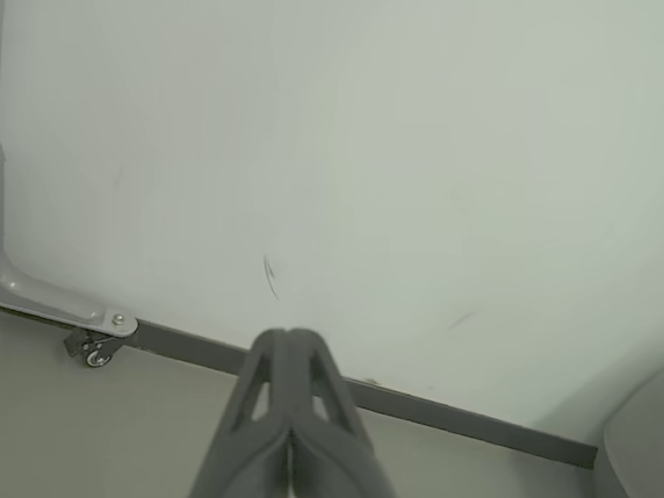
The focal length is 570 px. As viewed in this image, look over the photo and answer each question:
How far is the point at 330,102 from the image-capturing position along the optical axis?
604 millimetres

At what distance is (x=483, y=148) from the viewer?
0.631 metres

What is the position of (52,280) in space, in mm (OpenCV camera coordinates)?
(-355, 40, 701)

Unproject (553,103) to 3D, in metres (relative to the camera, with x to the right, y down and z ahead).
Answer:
(0.234, -0.153, 0.609)

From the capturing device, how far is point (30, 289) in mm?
650

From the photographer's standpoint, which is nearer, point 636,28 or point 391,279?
point 636,28

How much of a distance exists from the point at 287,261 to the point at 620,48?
0.425m

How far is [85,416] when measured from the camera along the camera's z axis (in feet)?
2.077

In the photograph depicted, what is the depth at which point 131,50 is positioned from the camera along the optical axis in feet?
1.867

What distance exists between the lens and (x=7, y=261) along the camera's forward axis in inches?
25.55

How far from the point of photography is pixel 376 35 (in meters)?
0.570

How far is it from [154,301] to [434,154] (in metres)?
0.394

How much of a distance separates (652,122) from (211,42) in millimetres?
473

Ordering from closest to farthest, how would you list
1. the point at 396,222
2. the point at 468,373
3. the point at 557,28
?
the point at 557,28 < the point at 396,222 < the point at 468,373

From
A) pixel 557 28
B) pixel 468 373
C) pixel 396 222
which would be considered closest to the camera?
pixel 557 28

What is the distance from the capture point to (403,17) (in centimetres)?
56.3

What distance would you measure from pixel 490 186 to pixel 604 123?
133 mm

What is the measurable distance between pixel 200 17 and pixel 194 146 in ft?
0.444

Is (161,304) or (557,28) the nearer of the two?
(557,28)

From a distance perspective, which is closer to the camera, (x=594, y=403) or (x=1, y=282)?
(x=1, y=282)

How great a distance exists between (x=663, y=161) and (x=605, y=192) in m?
0.067

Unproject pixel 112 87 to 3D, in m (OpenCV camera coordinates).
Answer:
(-0.231, -0.171, 0.587)

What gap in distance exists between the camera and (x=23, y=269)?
690mm
